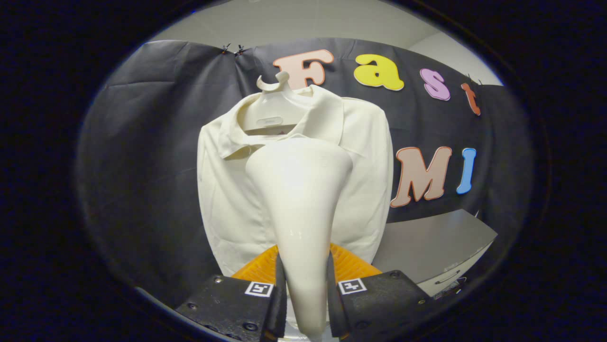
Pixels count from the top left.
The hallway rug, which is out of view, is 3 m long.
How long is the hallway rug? 3 m
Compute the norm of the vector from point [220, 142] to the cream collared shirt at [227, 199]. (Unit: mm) 123
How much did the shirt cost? I can't tell the shirt's price from the photo.
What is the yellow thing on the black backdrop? It's a letter "a".
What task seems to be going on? Steaming or handling a hanging garment
